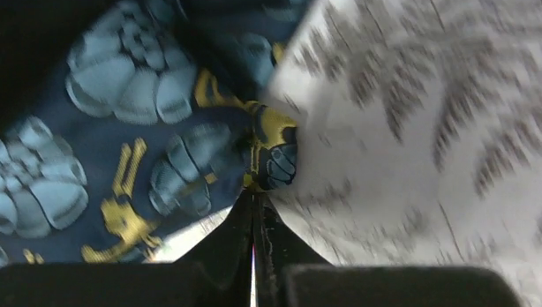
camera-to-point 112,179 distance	12.3 cm
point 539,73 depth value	8.6 cm
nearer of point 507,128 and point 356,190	Point 507,128
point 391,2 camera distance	9.8 cm
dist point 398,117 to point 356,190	2.9 cm
